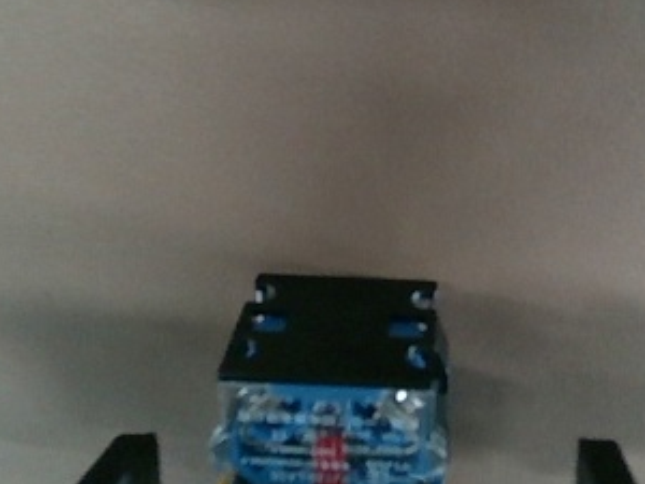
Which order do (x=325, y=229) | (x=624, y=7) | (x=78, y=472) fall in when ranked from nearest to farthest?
1. (x=624, y=7)
2. (x=325, y=229)
3. (x=78, y=472)

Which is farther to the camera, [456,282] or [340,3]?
[456,282]

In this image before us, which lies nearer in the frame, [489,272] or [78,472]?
[489,272]

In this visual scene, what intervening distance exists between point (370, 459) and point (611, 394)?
0.171 feet

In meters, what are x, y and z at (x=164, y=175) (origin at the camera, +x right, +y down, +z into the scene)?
(-0.026, -0.011, 0.141)

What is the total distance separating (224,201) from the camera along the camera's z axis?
143 mm

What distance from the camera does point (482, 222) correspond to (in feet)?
0.454

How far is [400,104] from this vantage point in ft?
0.423

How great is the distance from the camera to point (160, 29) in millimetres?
128

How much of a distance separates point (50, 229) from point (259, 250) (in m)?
0.036

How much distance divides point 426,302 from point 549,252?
2.3 centimetres

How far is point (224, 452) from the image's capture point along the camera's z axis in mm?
135

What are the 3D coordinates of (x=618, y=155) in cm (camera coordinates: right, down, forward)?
(4.7, -1.4, 12.9)

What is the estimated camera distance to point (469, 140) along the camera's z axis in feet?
0.429

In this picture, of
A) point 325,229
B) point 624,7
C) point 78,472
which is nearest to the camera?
point 624,7

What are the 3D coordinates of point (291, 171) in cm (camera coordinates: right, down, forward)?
(-0.5, -1.2, 13.8)

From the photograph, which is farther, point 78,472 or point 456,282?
point 78,472

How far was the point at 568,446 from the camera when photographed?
16.3cm

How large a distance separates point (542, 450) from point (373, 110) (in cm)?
7.9

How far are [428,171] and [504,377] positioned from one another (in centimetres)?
4.5

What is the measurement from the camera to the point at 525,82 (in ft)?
0.408

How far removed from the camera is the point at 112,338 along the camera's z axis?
0.529 feet

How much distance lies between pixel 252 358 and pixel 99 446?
0.060 meters
